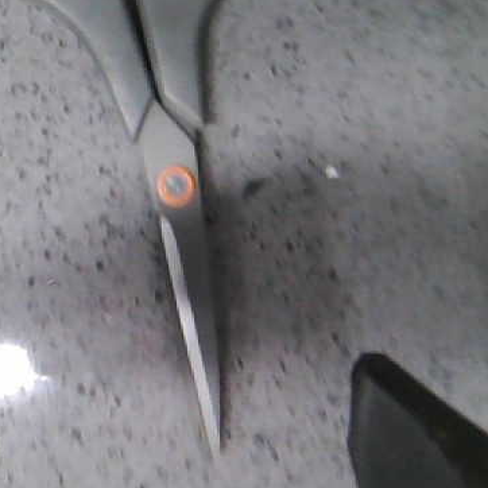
(1) how far ahead along the gripper direction is the grey-and-orange-handled scissors at <153, 68>
Roughly is fine. Answer in a sentence.
Solution: Along the gripper's pointing direction, the grey-and-orange-handled scissors at <153, 68> lies ahead of the fingertips by 0.10 m.
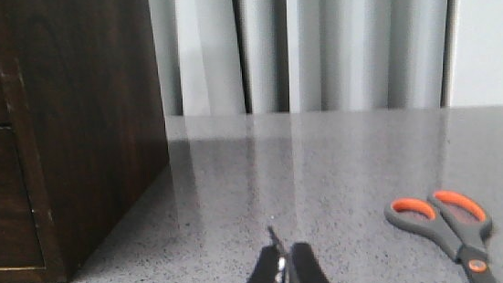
(2) how far ahead along the gripper direction is the drawer at <15, 248>
Roughly is fine. Answer in a sentence.
Solution: Along the gripper's pointing direction, the drawer at <15, 248> lies ahead of the fingertips by 0.16 m.
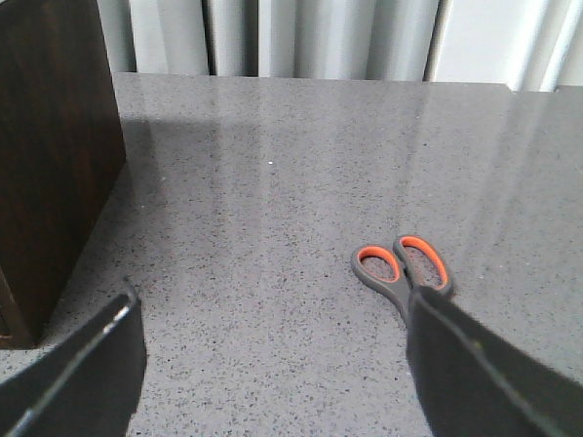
(3) how far ahead along the gripper direction is the grey-and-orange-handled scissors at <407, 276>
Roughly is fine. Answer in a sentence.
Solution: Along the gripper's pointing direction, the grey-and-orange-handled scissors at <407, 276> lies ahead of the fingertips by 0.25 m.
